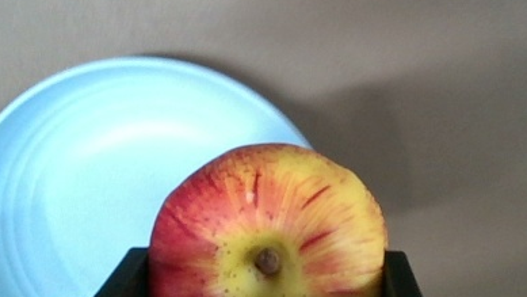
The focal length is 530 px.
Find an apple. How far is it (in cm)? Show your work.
Location: (266, 251)
Edges: (149, 275), (381, 275)
Span in the image = 381 − 149 = 232 px
True span ≈ 6.3 cm
Distance from the camera = focal length × true span / span in the image = 530 × 6.3 / 232 = 14.4 cm
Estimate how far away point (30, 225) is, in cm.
28.5
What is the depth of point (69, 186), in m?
0.284
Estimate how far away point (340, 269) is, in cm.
13.7
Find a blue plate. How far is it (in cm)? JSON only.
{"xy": [68, 179], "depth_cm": 28.4}
